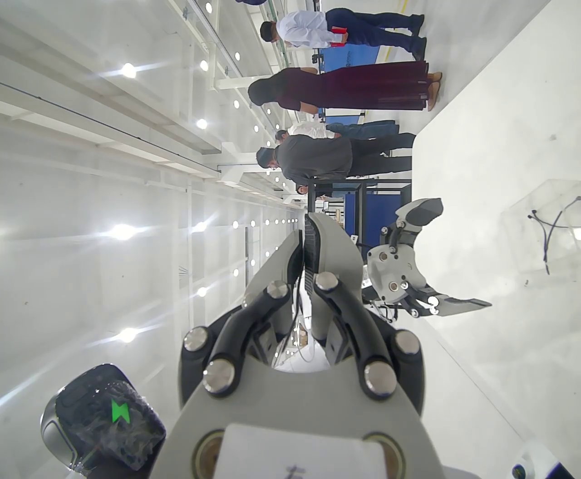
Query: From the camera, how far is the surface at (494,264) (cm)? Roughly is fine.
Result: 38 cm
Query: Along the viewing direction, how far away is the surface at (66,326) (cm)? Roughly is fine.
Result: 214 cm
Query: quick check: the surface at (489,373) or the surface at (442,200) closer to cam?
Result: the surface at (489,373)
